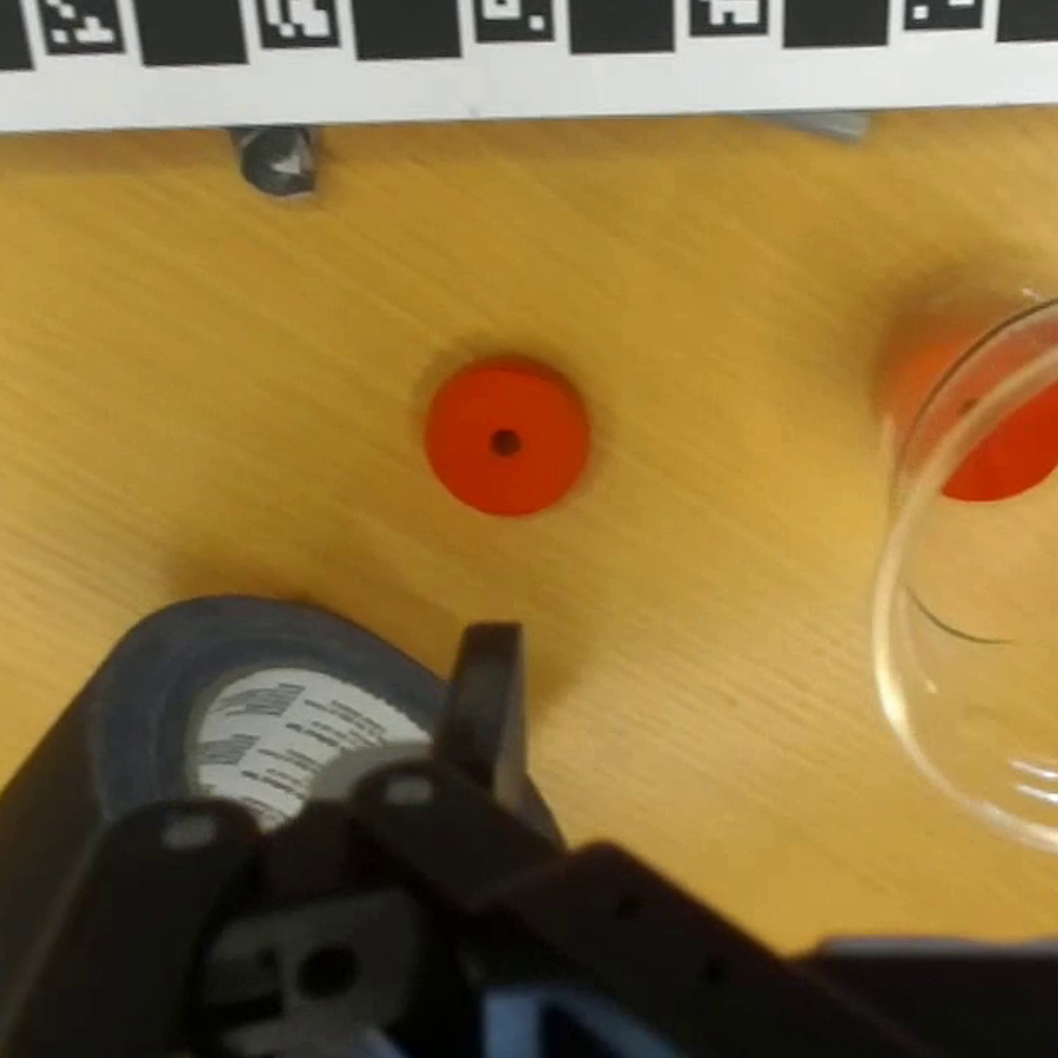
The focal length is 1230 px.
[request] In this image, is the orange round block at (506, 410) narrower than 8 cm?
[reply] yes
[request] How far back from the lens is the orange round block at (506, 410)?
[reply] Roughly 27 cm.
